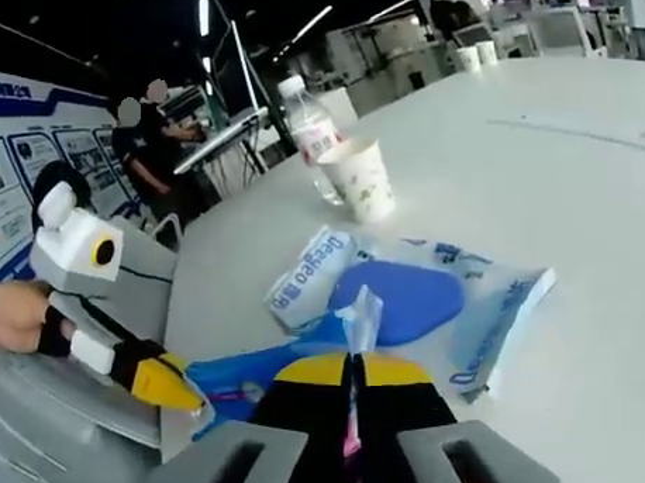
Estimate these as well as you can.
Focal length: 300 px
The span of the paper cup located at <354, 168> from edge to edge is 5 centimetres.
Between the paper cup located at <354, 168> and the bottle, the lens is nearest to the paper cup.
